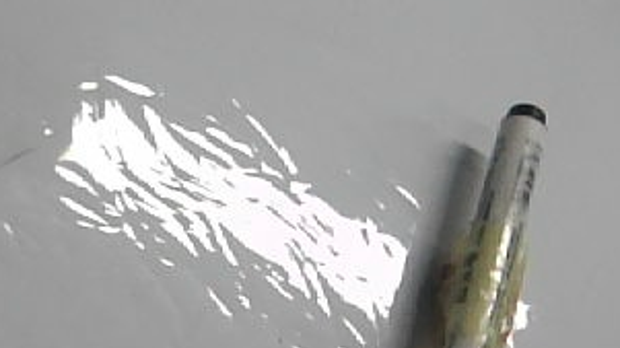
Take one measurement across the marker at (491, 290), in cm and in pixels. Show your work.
Physical span: about 2.3 cm
Opposite edges: (445, 281), (518, 296)
Span in pixels = sqrt((518 - 445)^2 + (296 - 281)^2) = 75 px
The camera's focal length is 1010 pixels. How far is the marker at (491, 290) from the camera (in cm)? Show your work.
Distance = focal length * physical span / span in pixels = 1010 * 2.3 / 75 = 31.0 cm
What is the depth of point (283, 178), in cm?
29.6
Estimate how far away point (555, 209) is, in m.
0.337
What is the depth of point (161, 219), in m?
0.274
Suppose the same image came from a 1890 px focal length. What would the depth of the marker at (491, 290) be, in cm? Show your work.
Distance = focal length * physical span / span in pixels = 1890 * 2.3 / 75 = 58.0 cm
